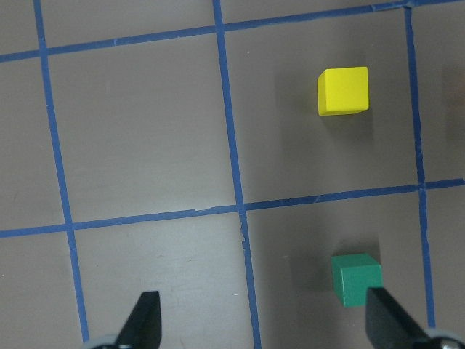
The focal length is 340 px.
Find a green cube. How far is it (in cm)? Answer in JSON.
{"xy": [357, 280], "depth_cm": 40.8}
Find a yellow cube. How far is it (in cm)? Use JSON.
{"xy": [343, 91], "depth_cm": 39.3}
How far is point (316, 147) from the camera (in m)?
0.447
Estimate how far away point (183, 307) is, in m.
0.469
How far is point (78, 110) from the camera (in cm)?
45.5
